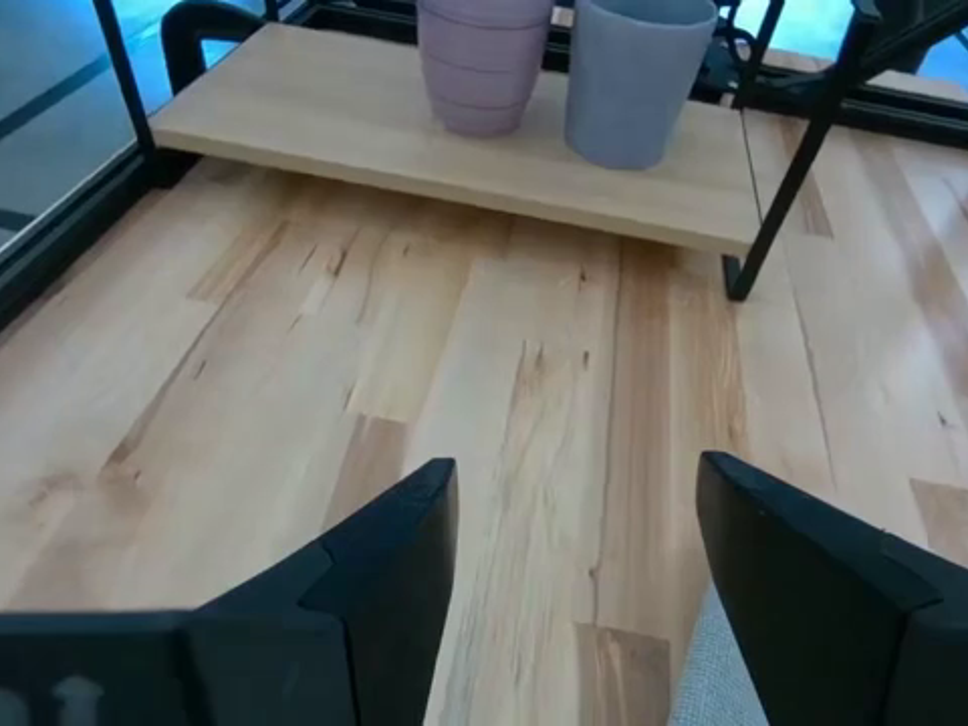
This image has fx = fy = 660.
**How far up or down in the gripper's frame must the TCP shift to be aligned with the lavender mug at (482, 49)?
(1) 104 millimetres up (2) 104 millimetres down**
1

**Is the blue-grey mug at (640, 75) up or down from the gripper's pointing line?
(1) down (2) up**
2

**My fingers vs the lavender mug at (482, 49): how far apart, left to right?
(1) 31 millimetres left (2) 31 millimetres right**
1

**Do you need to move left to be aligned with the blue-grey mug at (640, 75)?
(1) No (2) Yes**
1

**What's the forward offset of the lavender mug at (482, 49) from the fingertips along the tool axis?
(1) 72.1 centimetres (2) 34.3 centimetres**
2

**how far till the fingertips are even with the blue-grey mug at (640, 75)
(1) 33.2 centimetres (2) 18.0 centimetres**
1

